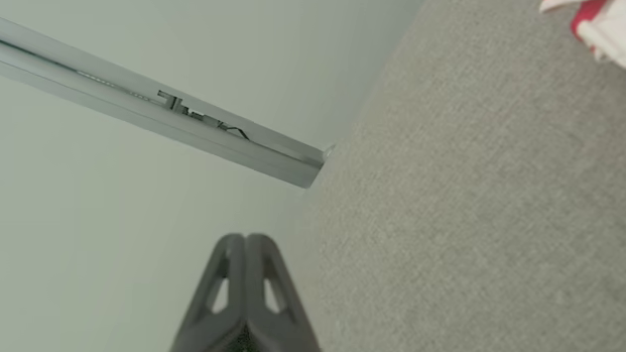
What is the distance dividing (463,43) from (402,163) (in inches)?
2.91

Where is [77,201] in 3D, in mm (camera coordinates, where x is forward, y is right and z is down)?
(731, -365, 37)

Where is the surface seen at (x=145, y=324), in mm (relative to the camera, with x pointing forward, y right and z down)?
(863, -307, 271)

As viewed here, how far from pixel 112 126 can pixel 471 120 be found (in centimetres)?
56.5

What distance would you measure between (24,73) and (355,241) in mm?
544

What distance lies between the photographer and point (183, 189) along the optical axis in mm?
748

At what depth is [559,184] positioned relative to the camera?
0.639 ft

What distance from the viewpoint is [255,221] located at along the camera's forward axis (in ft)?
2.585

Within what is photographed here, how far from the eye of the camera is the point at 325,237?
358 mm

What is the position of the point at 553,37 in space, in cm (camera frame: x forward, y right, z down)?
(23.0, 10.2, -5.9)

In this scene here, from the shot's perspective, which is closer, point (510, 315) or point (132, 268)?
point (510, 315)

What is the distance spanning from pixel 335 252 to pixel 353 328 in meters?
0.066

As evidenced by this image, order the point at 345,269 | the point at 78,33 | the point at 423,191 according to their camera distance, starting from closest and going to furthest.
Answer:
the point at 423,191 → the point at 345,269 → the point at 78,33

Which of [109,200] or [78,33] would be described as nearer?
[78,33]

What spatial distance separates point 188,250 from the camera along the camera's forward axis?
31.48 inches

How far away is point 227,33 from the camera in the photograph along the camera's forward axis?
659 millimetres

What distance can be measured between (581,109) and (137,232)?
2.288ft

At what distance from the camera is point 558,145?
0.204 meters

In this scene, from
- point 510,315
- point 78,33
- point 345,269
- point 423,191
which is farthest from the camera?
point 78,33

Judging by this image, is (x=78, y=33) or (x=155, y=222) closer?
(x=78, y=33)

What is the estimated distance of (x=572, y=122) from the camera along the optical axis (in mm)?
202

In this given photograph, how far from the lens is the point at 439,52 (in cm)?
32.3

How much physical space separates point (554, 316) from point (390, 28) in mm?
564
